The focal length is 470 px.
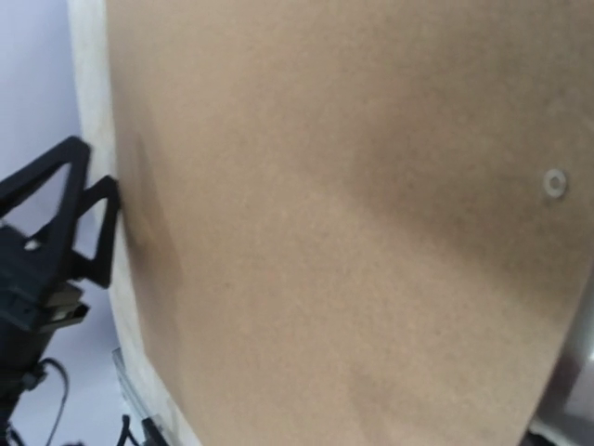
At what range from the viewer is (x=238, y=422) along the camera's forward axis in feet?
0.806

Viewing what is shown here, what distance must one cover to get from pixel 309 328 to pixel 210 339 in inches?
3.81

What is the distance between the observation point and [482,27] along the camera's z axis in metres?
0.088

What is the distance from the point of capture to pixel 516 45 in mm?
83

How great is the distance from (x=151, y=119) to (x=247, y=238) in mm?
101

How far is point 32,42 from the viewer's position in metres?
0.410

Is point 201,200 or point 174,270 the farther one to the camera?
point 174,270

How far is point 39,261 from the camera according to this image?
0.692ft

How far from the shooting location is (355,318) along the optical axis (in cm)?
14.6

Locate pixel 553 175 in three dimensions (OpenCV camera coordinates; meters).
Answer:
(0.050, -0.009, 0.084)

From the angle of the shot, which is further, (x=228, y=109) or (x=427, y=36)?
(x=228, y=109)

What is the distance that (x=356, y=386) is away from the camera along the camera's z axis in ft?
0.502

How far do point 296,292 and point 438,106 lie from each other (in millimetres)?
90

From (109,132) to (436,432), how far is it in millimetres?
300

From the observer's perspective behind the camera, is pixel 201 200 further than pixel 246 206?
Yes

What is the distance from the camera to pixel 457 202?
106 millimetres

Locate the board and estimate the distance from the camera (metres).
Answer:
[353,232], 0.138 metres

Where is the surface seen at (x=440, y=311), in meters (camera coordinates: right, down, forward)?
(0.037, 0.022, 0.114)
